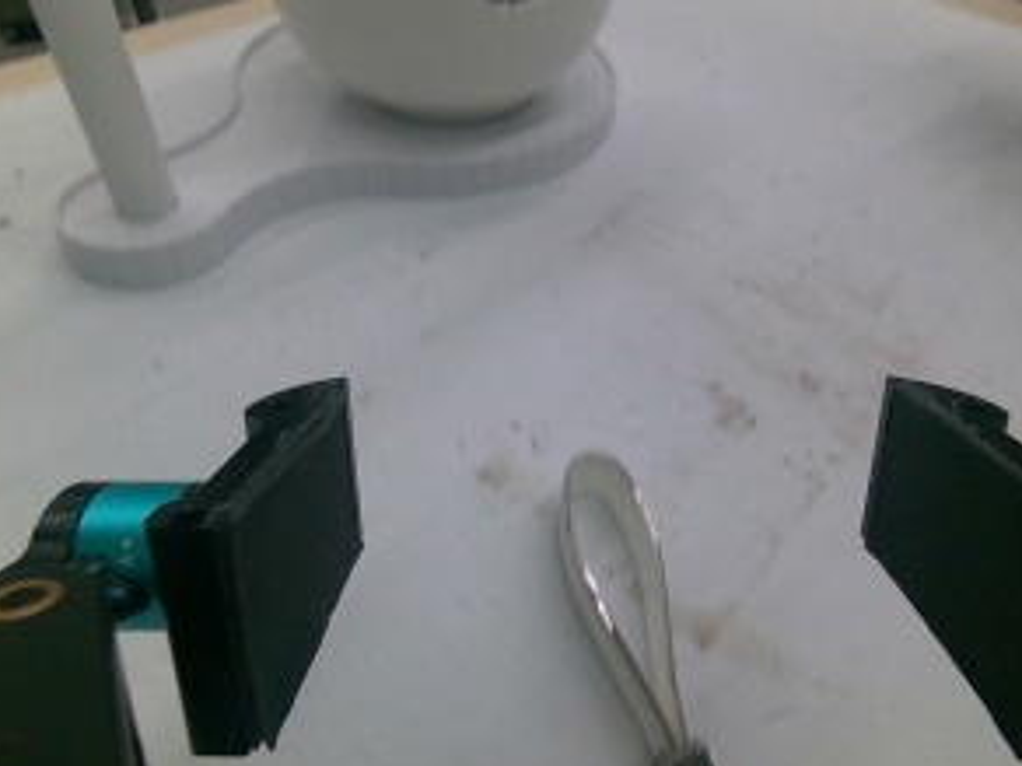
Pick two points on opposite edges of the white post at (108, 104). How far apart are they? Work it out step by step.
Real size: about 2.1 cm
Opposite edges: (77, 117), (143, 92)
Size in pixels = sqrt((143 - 77)^2 + (117 - 92)^2) = 71 px
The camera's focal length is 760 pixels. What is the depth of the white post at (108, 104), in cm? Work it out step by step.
Depth = focal length * real size / size in pixels = 760 * 2.1 / 71 = 22.5 cm
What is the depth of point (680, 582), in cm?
19.0
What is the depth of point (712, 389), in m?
0.24
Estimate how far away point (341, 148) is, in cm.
29.0
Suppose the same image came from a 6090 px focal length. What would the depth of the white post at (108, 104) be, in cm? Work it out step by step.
Depth = focal length * real size / size in pixels = 6090 * 2.1 / 71 = 180.1 cm
